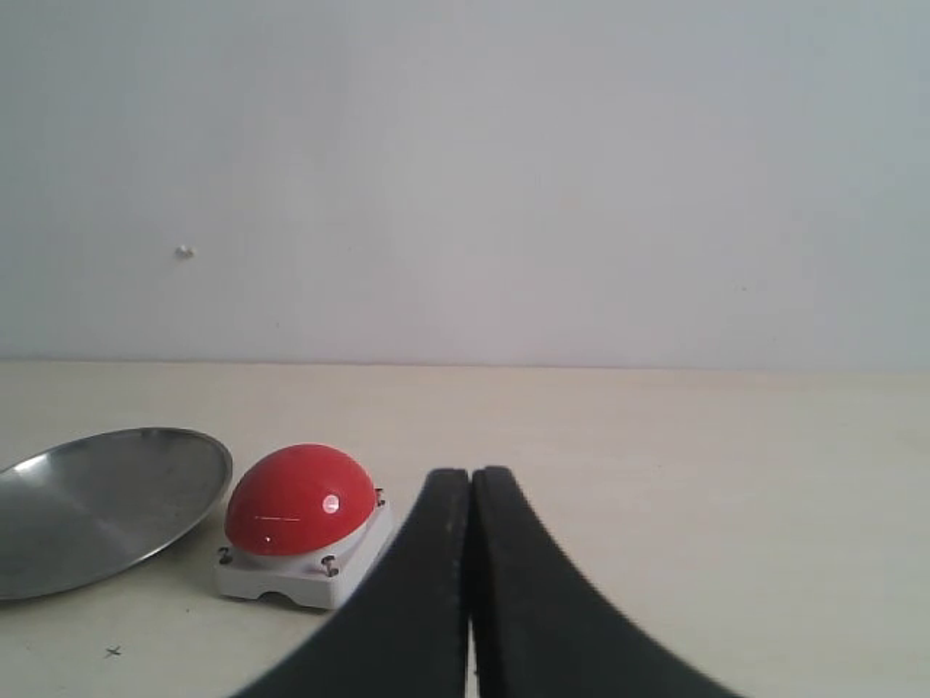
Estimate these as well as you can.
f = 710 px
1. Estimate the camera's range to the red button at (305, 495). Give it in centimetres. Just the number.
42.3
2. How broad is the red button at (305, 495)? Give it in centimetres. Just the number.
8.8
